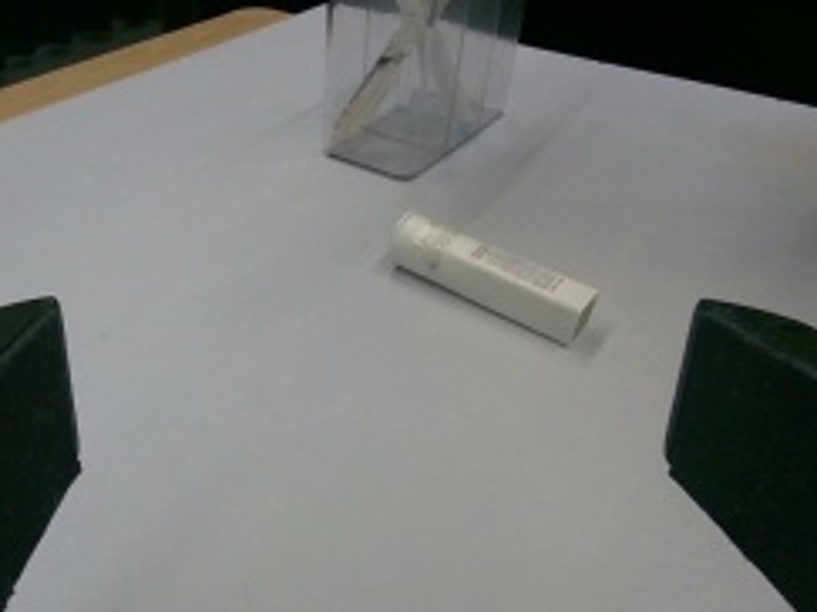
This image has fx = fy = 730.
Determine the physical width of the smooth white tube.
0.9 inches
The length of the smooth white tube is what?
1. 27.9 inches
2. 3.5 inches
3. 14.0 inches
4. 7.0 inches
2
